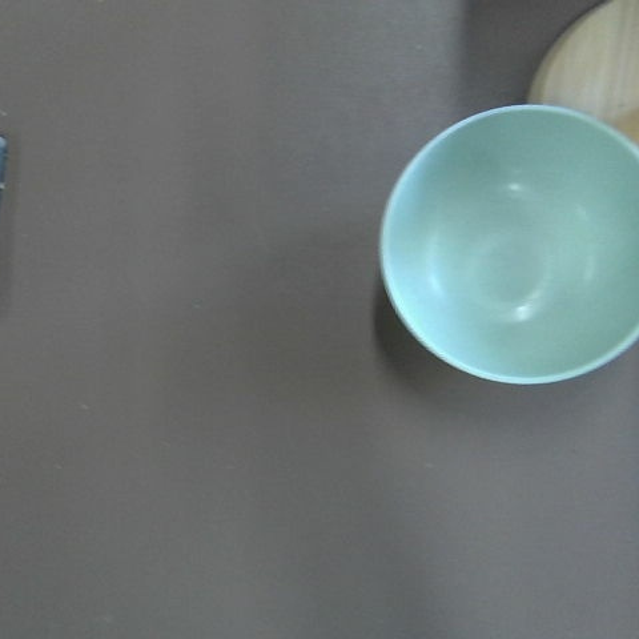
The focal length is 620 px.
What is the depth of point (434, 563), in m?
0.341
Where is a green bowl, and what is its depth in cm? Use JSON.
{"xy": [530, 242], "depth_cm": 34.2}
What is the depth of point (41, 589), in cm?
37.3
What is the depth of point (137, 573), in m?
0.365
